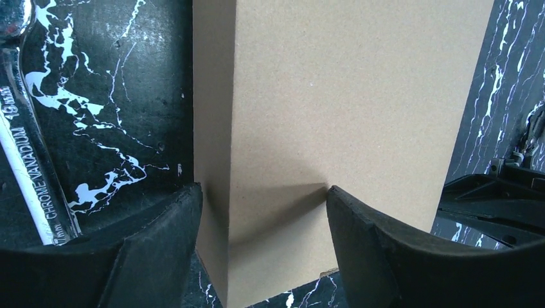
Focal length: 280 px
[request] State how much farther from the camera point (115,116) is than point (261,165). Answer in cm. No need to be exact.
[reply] Approximately 2 cm
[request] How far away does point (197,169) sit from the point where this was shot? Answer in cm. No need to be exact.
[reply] Approximately 16 cm
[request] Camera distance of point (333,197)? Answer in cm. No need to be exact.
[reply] Approximately 13 cm
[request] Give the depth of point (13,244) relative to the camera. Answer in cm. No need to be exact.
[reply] Approximately 14 cm
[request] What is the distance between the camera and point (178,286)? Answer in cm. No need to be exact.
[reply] Approximately 11 cm
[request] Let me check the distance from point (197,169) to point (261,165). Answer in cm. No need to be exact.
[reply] Approximately 5 cm
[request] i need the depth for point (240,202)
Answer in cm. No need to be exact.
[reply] Approximately 12 cm
